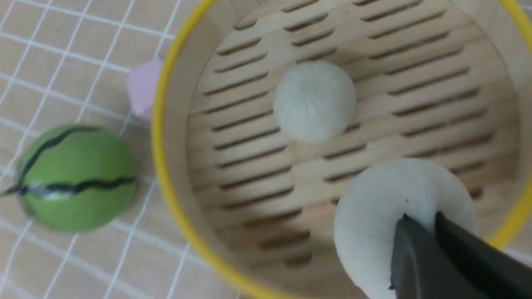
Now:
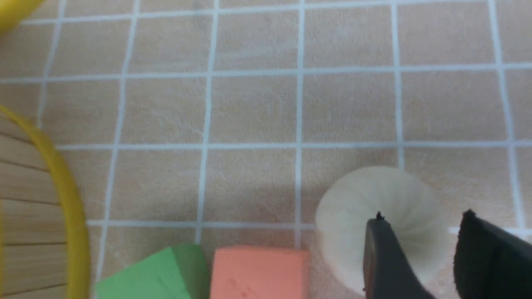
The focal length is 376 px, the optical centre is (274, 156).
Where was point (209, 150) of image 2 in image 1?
out of view
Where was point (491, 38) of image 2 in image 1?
out of view
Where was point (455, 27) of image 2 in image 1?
out of view
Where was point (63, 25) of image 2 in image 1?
out of view
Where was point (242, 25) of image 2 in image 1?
out of view
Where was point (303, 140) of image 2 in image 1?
out of view
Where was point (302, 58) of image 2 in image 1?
out of view
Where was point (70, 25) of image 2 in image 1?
out of view
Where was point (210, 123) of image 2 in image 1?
out of view
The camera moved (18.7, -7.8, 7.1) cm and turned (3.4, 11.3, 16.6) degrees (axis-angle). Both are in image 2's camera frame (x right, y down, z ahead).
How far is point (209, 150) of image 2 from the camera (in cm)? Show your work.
Match in image 1: out of view, so can't triangulate
Depth ≈ 19.9 cm
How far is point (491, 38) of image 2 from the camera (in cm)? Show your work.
Match in image 1: out of view, so can't triangulate
Depth ≈ 19.4 cm
